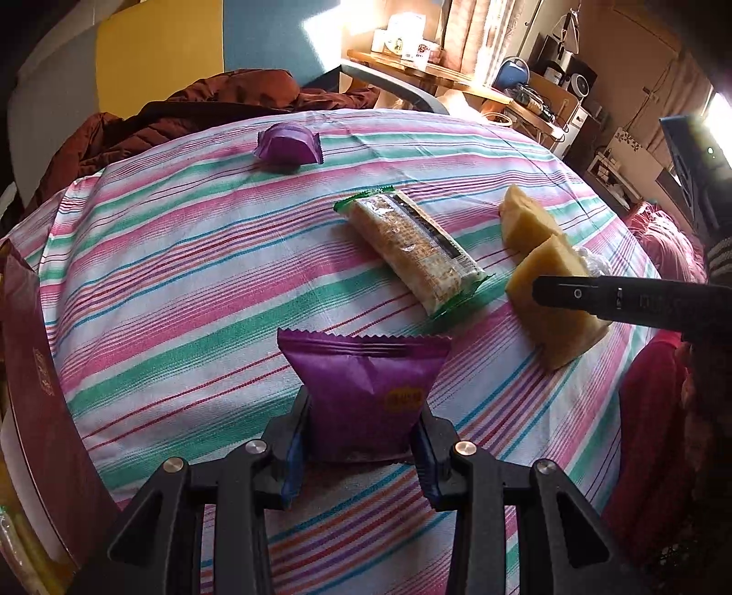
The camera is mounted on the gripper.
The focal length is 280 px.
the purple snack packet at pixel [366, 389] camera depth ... 83 mm
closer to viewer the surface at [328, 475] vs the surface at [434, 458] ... The surface at [434, 458]
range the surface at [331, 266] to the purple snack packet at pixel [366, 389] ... 100 mm
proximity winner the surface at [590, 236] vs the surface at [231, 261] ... The surface at [231, 261]
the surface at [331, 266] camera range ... 166 mm
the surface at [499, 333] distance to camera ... 161 mm
